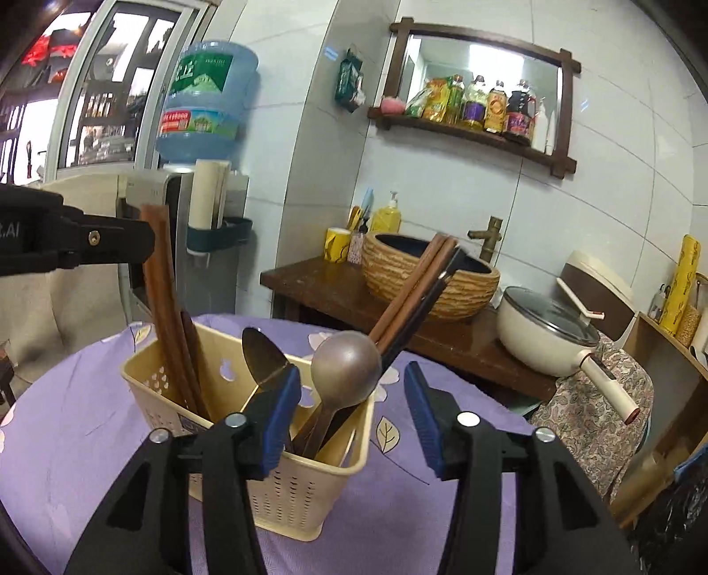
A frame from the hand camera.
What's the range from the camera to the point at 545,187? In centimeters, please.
70.3
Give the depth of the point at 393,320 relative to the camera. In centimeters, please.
15.4
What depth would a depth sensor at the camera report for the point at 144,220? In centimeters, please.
12.2
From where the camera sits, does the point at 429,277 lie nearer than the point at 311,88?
yes
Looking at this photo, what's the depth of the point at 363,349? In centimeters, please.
12.4
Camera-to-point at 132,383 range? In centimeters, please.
10.5
